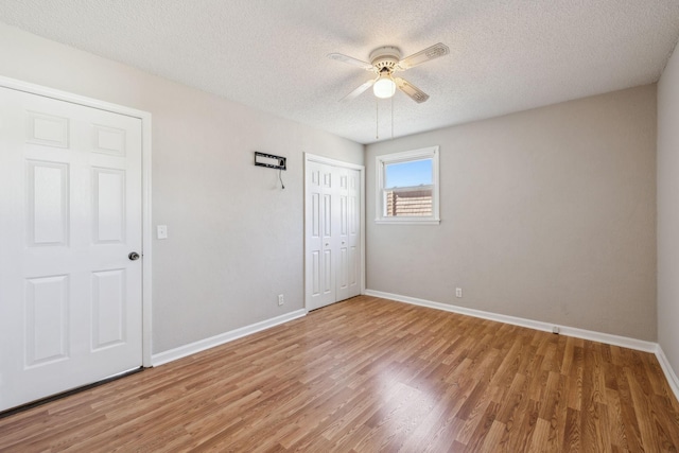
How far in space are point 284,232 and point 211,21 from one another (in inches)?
88.0

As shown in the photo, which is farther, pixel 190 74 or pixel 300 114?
pixel 300 114

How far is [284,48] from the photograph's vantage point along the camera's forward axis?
218 centimetres

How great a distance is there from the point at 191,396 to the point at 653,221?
417 cm

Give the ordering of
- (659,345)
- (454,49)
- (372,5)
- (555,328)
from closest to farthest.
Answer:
(372,5)
(454,49)
(659,345)
(555,328)

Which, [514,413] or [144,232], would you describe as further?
[144,232]

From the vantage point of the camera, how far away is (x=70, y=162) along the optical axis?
2.13 metres

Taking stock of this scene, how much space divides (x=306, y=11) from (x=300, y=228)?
2460 mm

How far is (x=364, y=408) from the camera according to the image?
193 centimetres

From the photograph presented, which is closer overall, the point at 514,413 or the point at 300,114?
the point at 514,413

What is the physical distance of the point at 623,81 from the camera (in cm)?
266

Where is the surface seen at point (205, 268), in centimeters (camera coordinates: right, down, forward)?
(-131, 41, 288)

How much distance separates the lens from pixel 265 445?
63.9 inches

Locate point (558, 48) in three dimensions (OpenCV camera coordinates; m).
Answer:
(1.60, -1.30, 2.16)

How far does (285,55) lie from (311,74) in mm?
333

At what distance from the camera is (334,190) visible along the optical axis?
4.36 meters

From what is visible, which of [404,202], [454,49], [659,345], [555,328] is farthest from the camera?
[404,202]

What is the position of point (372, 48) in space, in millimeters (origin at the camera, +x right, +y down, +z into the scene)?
(246, -1312, 2174)

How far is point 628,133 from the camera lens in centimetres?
281

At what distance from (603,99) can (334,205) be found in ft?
10.5

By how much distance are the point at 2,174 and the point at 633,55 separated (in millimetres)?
4522

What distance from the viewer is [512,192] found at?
3.47 m

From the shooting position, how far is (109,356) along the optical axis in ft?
7.59
